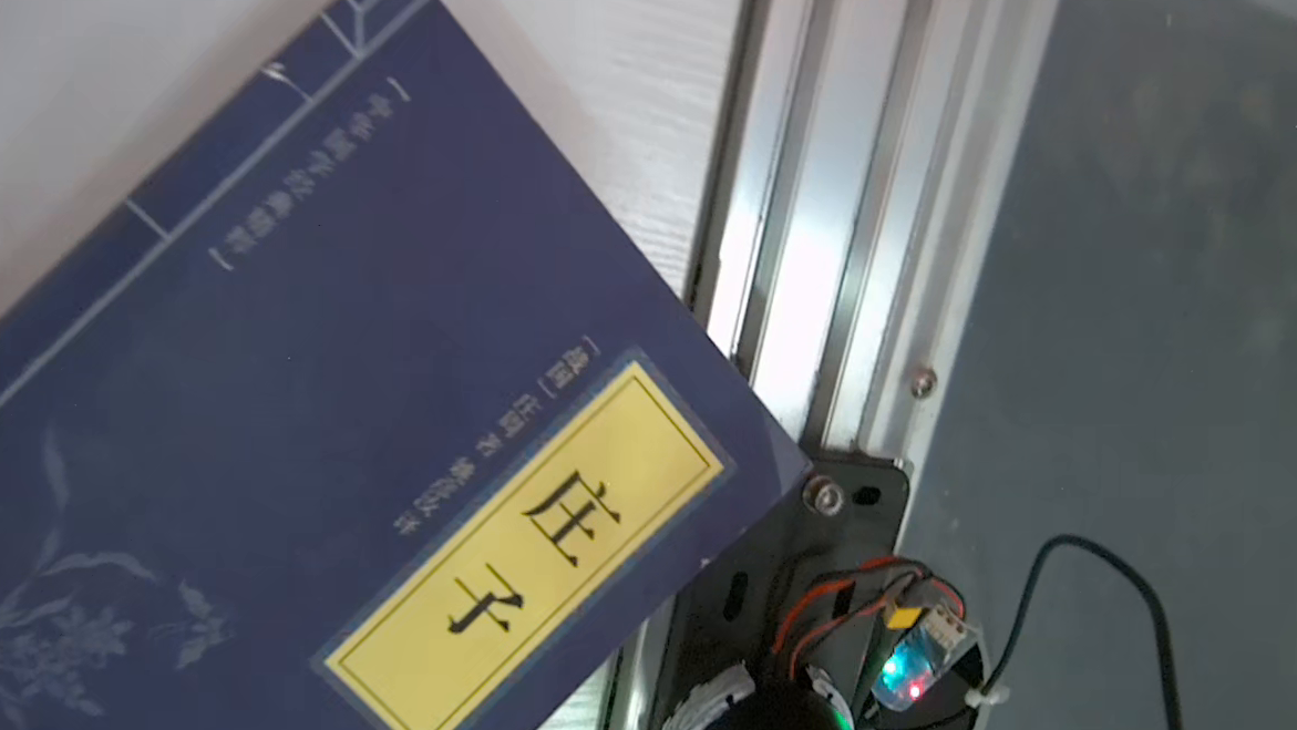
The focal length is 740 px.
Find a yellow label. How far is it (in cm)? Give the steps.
Pixel: (627, 465)
Edges: (373, 710), (679, 413)
Span in pixels = sqrt((679 - 373)**2 + (710 - 413)**2) = 426 px
True span ~ 9.5 cm
Distance from the camera = focal length * true span / span in pixels = 740 * 9.5 / 426 = 16.5 cm
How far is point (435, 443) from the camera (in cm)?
16.8
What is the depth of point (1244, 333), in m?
0.284
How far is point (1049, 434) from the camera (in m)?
0.267
